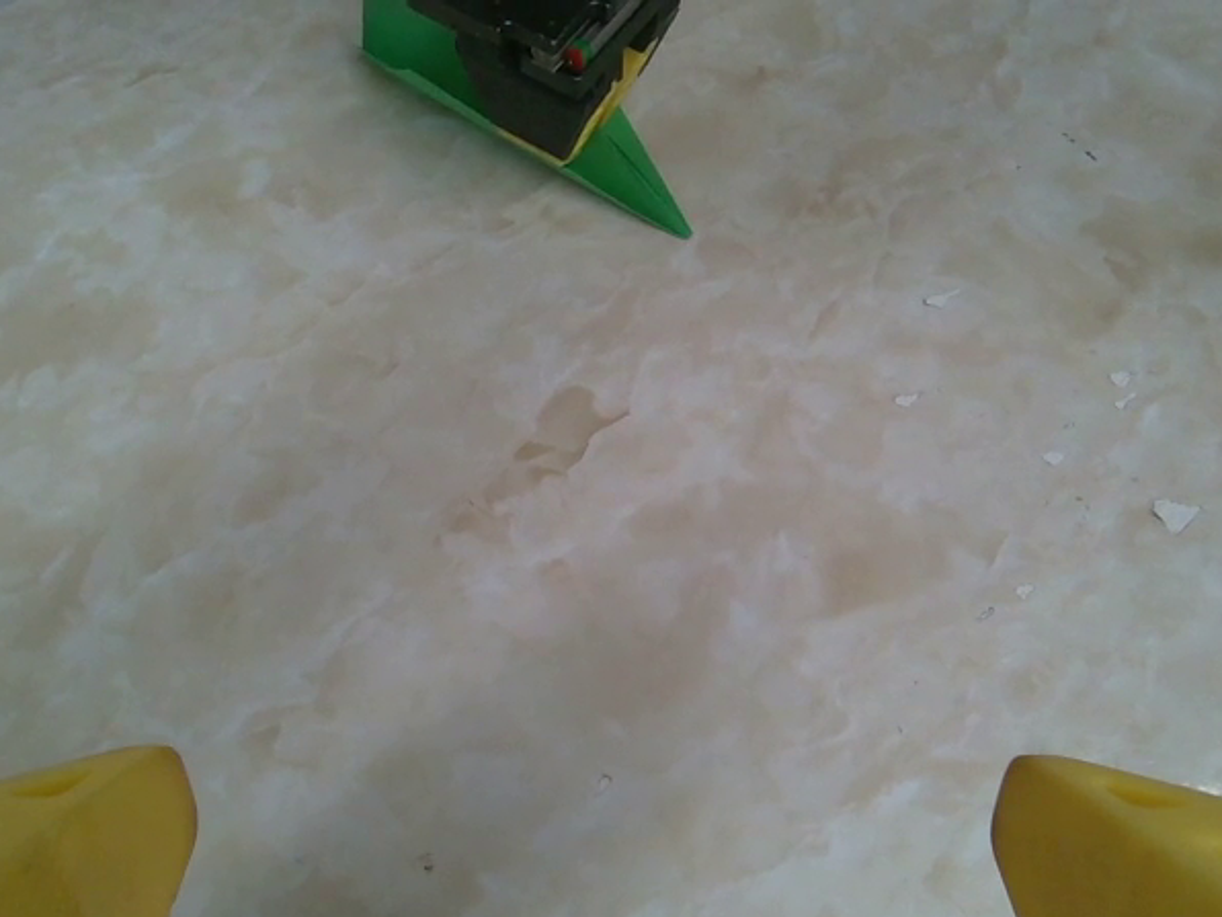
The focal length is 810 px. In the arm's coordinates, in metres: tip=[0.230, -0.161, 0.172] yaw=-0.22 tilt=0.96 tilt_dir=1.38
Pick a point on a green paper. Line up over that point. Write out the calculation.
Green paper: at (404, 42)
Spot straight below the gripper: (607, 883)
Gap right in the picture ≈ -0.091 m
Gap up in the picture ≈ 0.341 m
Picture right, in the arm's axes = (cos(yaw), sin(yaw)) = (cos(-0.22), sin(-0.22)) = (0.976, -0.218)
Picture up, in the arm's axes = (-sin(yaw), cos(yaw)) = (0.218, 0.976)
Move = gap right × picture right + gap up × picture up = -0.091 × (0.976, -0.218) + 0.341 × (0.218, 0.976) = (-0.014, 0.353) m
Goal = tip + move = (0.230, -0.161) + (-0.014, 0.353) = (0.216, 0.192) m
Distance to move = √((-0.014)² + 0.353²) = 0.353 m
Lined up before moving (within 0.02 m)? 0.353 ≥ 0.02, so no
